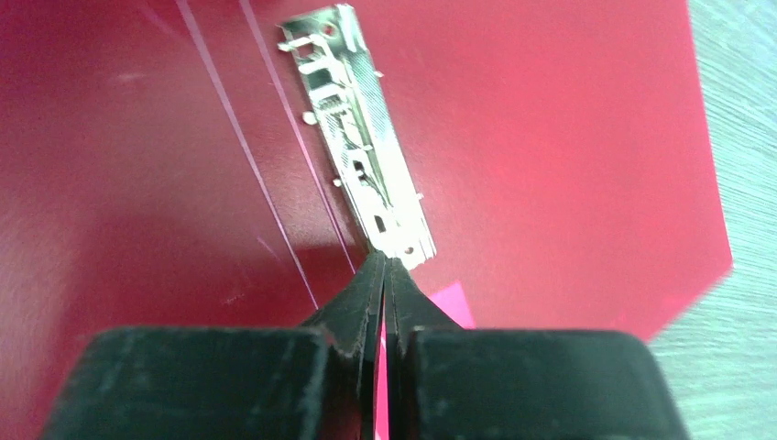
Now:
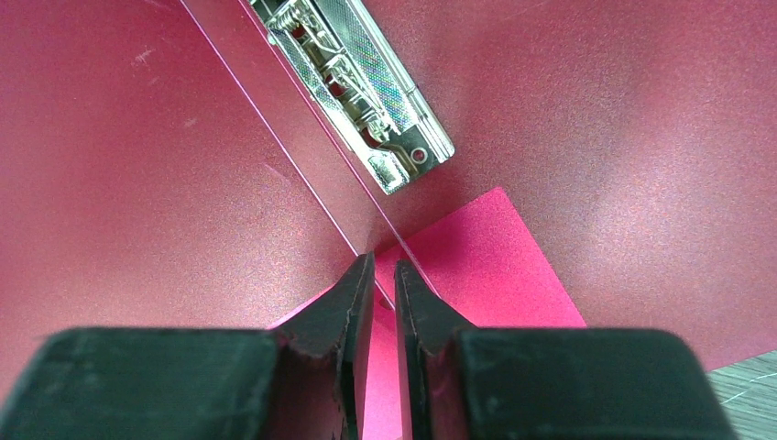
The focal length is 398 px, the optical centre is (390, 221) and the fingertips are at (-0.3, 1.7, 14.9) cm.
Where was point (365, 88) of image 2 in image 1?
[380, 183]
